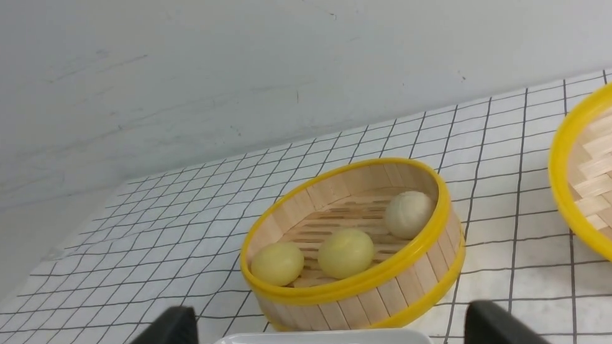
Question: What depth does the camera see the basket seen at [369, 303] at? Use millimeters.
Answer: 483 millimetres or so.

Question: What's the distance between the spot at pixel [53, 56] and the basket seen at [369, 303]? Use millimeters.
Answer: approx 864 millimetres

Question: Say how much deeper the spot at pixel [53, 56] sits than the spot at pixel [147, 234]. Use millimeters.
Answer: About 144 millimetres further away.

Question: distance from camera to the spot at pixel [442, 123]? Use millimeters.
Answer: It's 825 millimetres away.

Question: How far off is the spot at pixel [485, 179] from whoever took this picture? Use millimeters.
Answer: 651 millimetres.

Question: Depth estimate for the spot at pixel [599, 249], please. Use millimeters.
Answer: About 444 millimetres from the camera.

